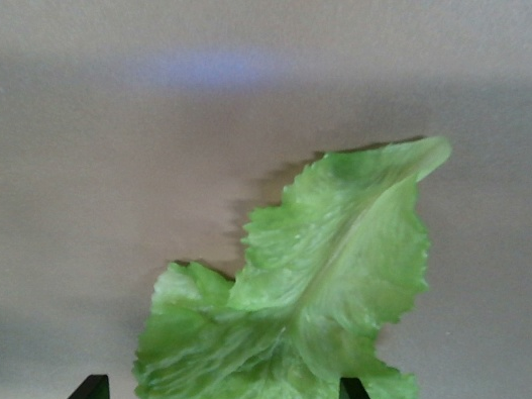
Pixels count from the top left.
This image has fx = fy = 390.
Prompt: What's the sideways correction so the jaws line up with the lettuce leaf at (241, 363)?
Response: 0.006 m right

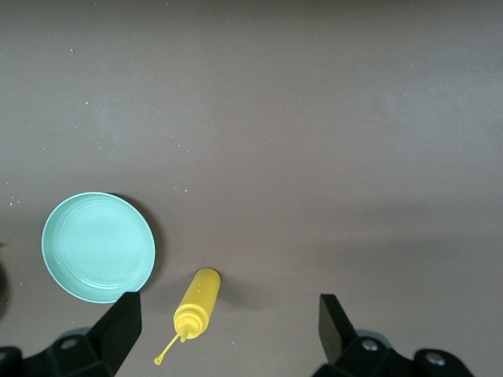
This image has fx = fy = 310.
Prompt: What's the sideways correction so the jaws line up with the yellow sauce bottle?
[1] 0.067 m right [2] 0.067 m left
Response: 2

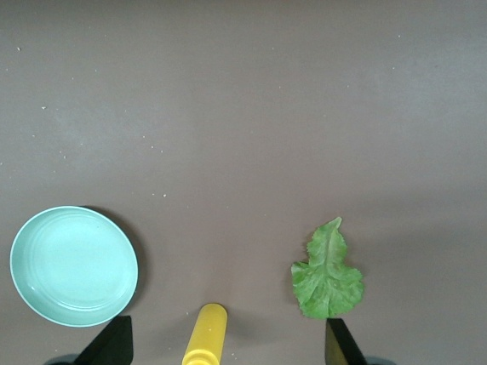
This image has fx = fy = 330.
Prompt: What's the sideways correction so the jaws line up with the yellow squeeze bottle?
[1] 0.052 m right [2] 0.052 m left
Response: 2

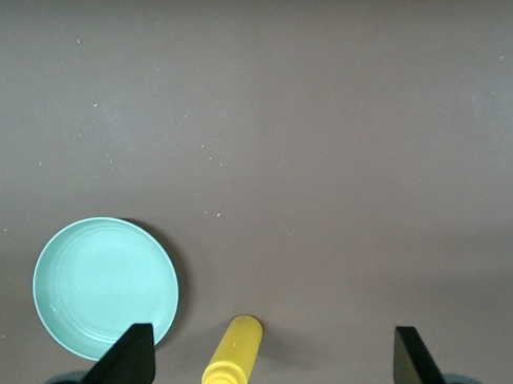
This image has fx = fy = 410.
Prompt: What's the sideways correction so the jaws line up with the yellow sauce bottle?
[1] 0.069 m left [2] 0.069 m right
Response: 1

